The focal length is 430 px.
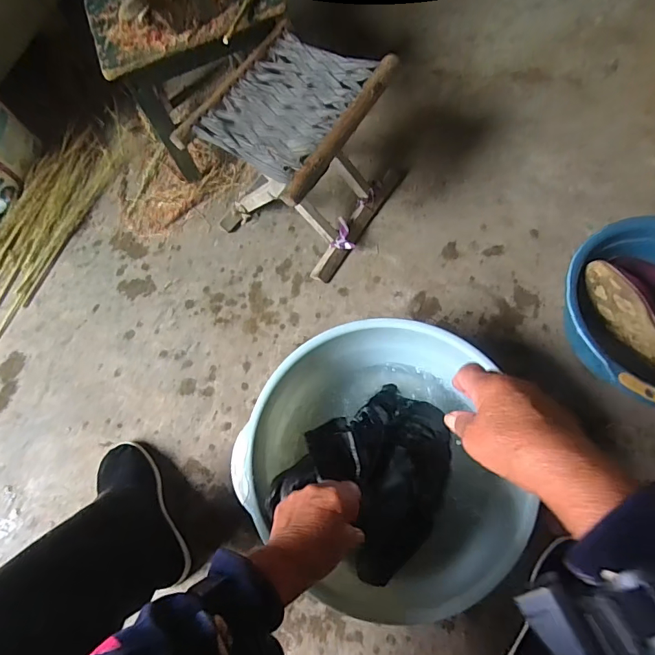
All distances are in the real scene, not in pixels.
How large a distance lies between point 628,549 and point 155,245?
967 mm

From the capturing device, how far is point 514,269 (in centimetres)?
83.8

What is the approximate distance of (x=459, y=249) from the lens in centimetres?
86.6

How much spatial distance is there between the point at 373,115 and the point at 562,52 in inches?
22.52

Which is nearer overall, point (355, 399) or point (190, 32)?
point (355, 399)

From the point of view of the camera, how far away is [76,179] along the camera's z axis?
3.598ft

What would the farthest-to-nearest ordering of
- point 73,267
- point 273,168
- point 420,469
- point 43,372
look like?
point 73,267 → point 43,372 → point 273,168 → point 420,469

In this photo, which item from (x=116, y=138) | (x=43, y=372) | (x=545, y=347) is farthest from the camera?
(x=116, y=138)

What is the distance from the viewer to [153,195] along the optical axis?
1038 millimetres

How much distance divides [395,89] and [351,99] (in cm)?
61.7

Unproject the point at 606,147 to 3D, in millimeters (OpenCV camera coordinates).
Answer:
(651, -419, 993)

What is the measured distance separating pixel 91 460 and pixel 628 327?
92.4cm

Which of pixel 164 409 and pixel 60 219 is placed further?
pixel 60 219

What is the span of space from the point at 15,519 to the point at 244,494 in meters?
0.49

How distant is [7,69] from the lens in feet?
4.02

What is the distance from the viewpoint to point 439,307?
0.81 metres

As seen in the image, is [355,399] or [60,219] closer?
[355,399]

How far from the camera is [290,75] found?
2.500 ft

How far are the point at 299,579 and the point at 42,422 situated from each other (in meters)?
0.68

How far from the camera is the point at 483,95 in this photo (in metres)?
1.13

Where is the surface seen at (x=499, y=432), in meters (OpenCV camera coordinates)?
(0.115, 0.070, 0.285)

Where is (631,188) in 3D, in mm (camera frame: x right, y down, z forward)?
(658, -301, 922)

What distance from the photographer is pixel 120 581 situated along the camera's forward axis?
0.46 m
